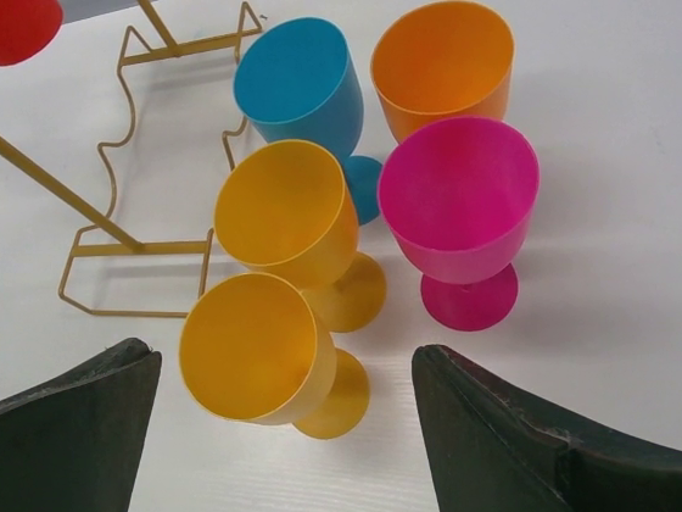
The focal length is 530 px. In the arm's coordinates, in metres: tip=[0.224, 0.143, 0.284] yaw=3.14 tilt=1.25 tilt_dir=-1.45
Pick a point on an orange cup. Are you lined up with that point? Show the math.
Orange cup: pixel (445, 49)
Spot straight below the gripper: (410, 437)
Error right in the picture ≈ 0.057 m
Error up in the picture ≈ 0.230 m
Picture right, in the arm's axes = (cos(yaw), sin(yaw)) = (cos(3.14), sin(3.14)) = (-1.000, 0.002)
Picture up, in the arm's axes = (-sin(yaw), cos(yaw)) = (-0.002, -1.000)
Move = error right × picture right + error up × picture up = 0.057 × (-1.000, 0.002) + 0.230 × (-0.002, -1.000) = (-0.057, -0.230) m
Goal = tip + move = (0.224, 0.143) + (-0.057, -0.230) = (0.167, -0.087) m
Distance to move = √((-0.057)² + (-0.230)²) = 0.237 m
Lined up (within 0.02 m)? 0.237 ≥ 0.02, so no
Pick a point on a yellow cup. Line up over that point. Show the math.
Yellow cup: pixel (268, 374)
Spot straight below the gripper: (410, 437)
Error right in the picture ≈ -0.082 m
Error up in the picture ≈ 0.036 m
Picture right, in the arm's axes = (cos(yaw), sin(yaw)) = (cos(3.14), sin(3.14)) = (-1.000, 0.002)
Picture up, in the arm's axes = (-sin(yaw), cos(yaw)) = (-0.002, -1.000)
Move = error right × picture right + error up × picture up = -0.082 × (-1.000, 0.002) + 0.036 × (-0.002, -1.000) = (0.082, -0.036) m
Goal = tip + move = (0.224, 0.143) + (0.082, -0.036) = (0.306, 0.107) m
Distance to move = √(0.082² + (-0.036)²) = 0.090 m
Lined up already (within 0.02 m)? 0.090 ≥ 0.02, so no
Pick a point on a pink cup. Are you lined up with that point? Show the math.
Pink cup: pixel (458, 183)
Spot straight below the gripper: (410, 437)
Error right in the picture ≈ 0.055 m
Error up in the picture ≈ 0.145 m
Picture right, in the arm's axes = (cos(yaw), sin(yaw)) = (cos(3.14), sin(3.14)) = (-1.000, 0.002)
Picture up, in the arm's axes = (-sin(yaw), cos(yaw)) = (-0.002, -1.000)
Move = error right × picture right + error up × picture up = 0.055 × (-1.000, 0.002) + 0.145 × (-0.002, -1.000) = (-0.055, -0.145) m
Goal = tip + move = (0.224, 0.143) + (-0.055, -0.145) = (0.169, -0.002) m
Distance to move = √((-0.055)² + (-0.145)²) = 0.155 m
Lined up (within 0.02 m)? 0.155 ≥ 0.02, so no
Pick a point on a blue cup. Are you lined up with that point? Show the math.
Blue cup: pixel (297, 88)
Spot straight below the gripper: (410, 437)
Error right in the picture ≈ -0.050 m
Error up in the picture ≈ 0.243 m
Picture right, in the arm's axes = (cos(yaw), sin(yaw)) = (cos(3.14), sin(3.14)) = (-1.000, 0.002)
Picture up, in the arm's axes = (-sin(yaw), cos(yaw)) = (-0.002, -1.000)
Move = error right × picture right + error up × picture up = -0.050 × (-1.000, 0.002) + 0.243 × (-0.002, -1.000) = (0.050, -0.243) m
Goal = tip + move = (0.224, 0.143) + (0.050, -0.243) = (0.274, -0.100) m
Distance to move = √(0.050² + (-0.243)²) = 0.248 m
Lined up (within 0.02 m)? 0.248 ≥ 0.02, so no
